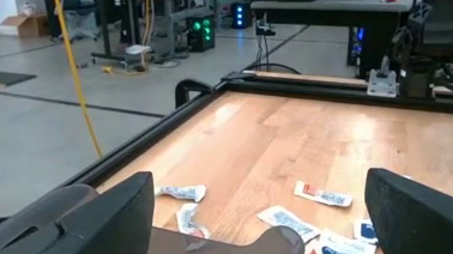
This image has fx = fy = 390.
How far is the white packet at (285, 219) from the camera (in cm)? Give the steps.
Physical size ~ 6.0 cm
Endpoints: (265, 210), (316, 235)
Apparent size = sqrt((316 - 265)**2 + (235 - 210)**2) = 57 px
Depth = focal length * physical size / apparent size = 390 * 6.0 / 57 = 41.1 cm
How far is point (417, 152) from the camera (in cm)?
53.1
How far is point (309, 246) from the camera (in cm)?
35.2
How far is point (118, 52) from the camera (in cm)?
467.3
